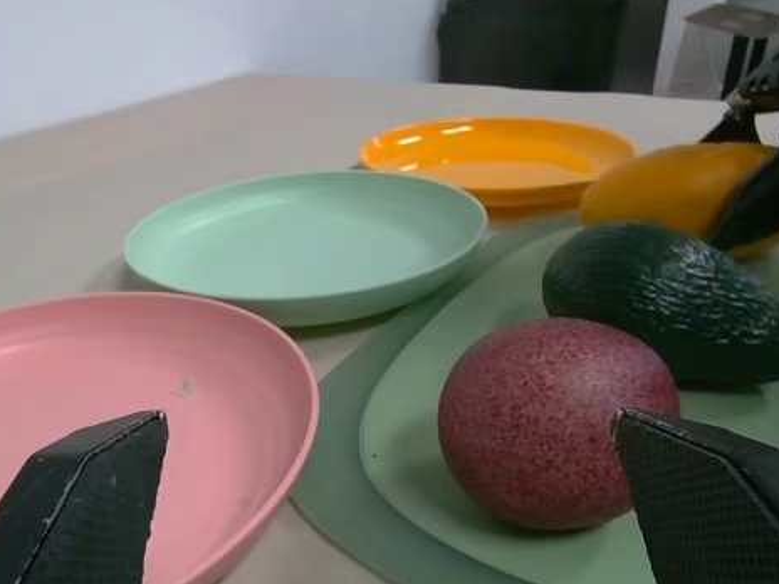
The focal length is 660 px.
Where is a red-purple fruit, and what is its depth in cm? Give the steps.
Location: (534, 396)
Opposite edges: (501, 517), (598, 324)
Apparent size = sqrt((598 - 501)**2 + (517 - 324)**2) = 216 px
Actual size ~ 5.7 cm
Depth = focal length * actual size / apparent size = 660 * 5.7 / 216 = 17.4 cm
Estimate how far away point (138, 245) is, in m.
0.355
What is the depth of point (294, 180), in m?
0.433
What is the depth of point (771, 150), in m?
0.290
